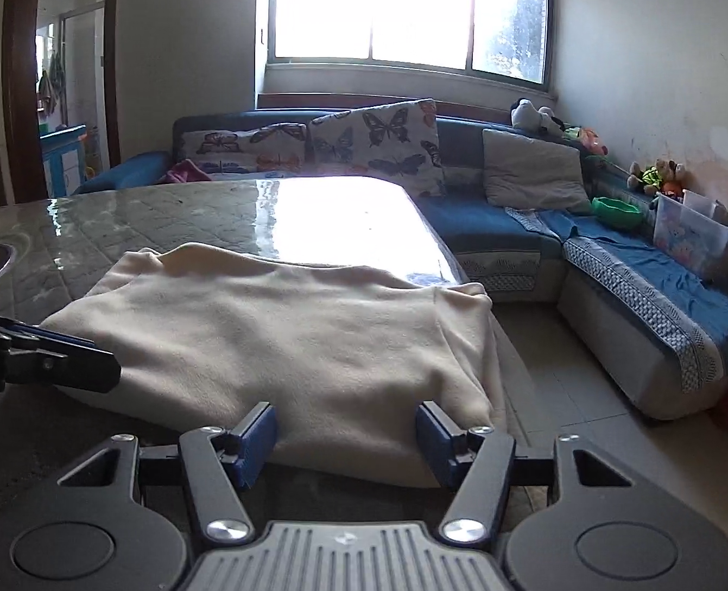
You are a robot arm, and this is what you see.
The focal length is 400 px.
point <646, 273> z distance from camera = 120 centimeters.
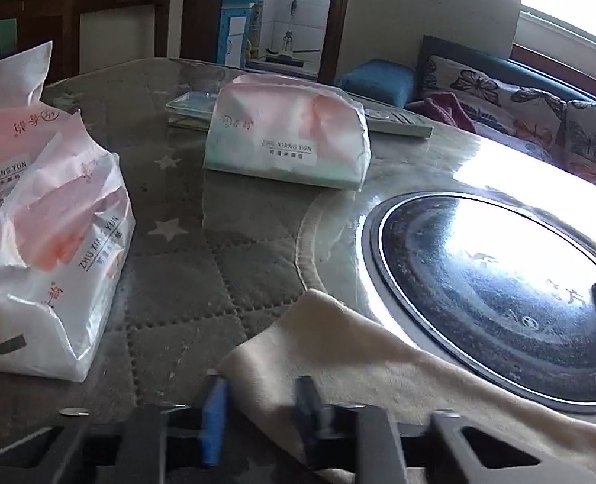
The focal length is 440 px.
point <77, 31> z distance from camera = 153 centimeters.
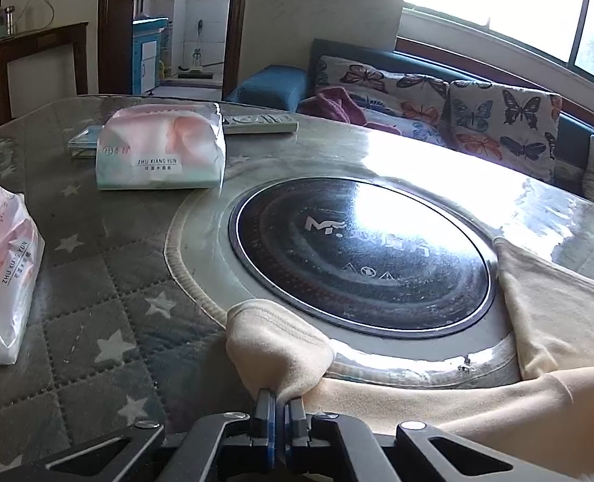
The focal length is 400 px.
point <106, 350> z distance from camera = 19 centimeters.
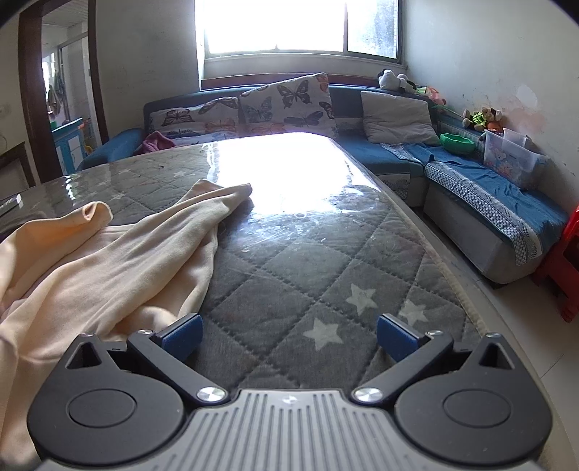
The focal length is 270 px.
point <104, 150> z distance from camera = 106 centimeters.
